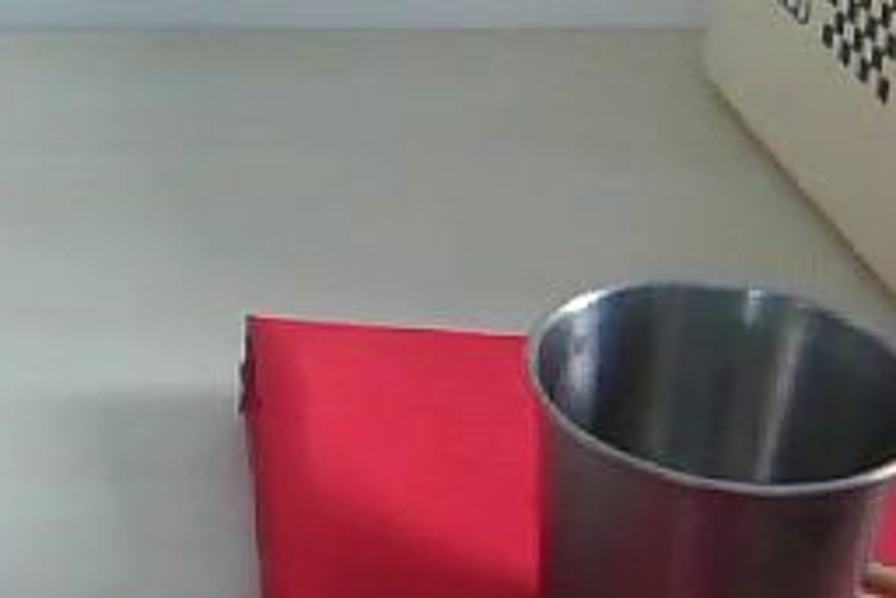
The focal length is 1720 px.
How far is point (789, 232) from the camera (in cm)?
53.6
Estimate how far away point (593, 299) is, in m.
0.35
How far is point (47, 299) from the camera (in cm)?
50.0
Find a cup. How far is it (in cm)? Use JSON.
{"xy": [733, 428], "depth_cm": 35.7}
